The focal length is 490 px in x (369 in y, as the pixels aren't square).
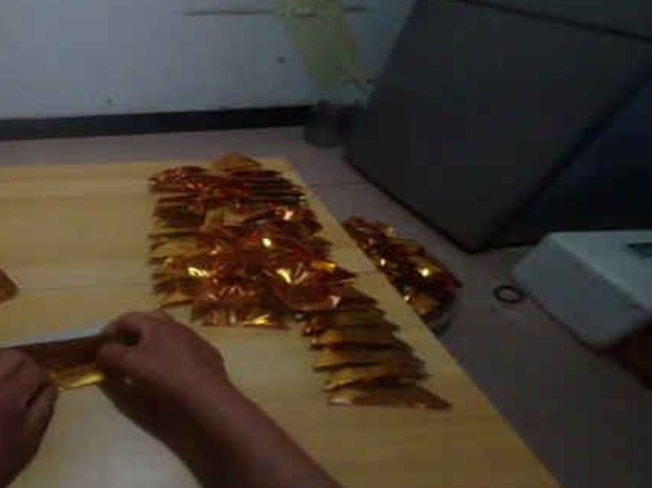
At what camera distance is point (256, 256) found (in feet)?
1.77

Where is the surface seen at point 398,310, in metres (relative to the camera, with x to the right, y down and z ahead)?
(0.063, 0.084, 0.589)

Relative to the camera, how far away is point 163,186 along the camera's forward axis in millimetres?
648

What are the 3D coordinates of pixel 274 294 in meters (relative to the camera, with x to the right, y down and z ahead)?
(-0.050, 0.068, 0.532)

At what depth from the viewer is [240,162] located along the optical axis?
749 mm

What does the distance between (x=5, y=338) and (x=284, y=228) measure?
13.35 inches

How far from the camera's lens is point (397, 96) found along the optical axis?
1.56 metres

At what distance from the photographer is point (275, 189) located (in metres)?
0.70

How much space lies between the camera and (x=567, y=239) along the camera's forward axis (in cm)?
141.3

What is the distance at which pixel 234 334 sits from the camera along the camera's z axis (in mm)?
505

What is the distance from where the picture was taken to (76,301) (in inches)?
18.39

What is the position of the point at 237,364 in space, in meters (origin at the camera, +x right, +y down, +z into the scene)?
(-0.079, 0.144, 0.479)

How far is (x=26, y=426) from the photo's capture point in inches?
13.42
